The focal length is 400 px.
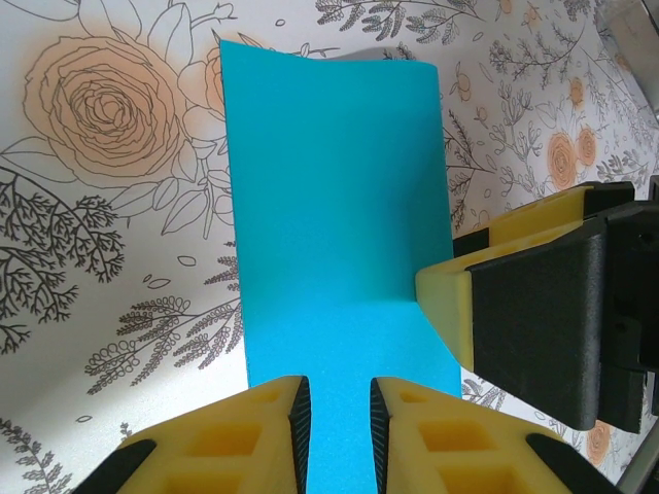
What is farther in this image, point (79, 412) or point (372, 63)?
point (372, 63)

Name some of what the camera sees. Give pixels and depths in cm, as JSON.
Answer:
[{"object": "paper", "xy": [330, 185], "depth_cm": 15.0}]

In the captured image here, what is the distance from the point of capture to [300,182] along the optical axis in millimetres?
143

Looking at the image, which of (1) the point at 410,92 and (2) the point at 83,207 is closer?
(2) the point at 83,207

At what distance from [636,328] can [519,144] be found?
15.1 centimetres

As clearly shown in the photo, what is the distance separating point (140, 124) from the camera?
0.114 metres

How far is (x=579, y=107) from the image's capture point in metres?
0.278

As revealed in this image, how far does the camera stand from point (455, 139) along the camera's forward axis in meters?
0.197

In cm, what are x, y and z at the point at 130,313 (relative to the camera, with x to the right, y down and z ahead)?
(-5.7, 1.8, 11.2)

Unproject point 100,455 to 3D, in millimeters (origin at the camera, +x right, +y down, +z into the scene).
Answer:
(-63, 56, 107)

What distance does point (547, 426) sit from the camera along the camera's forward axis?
0.249m

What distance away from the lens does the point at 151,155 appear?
115 mm

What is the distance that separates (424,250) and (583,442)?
0.217 metres

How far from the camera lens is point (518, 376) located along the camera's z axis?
122mm

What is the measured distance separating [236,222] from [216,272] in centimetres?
1.7

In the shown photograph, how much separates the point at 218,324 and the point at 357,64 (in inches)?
4.39

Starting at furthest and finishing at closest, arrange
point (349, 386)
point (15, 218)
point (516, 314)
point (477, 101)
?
point (477, 101) > point (349, 386) > point (516, 314) > point (15, 218)

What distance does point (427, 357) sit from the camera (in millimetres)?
172
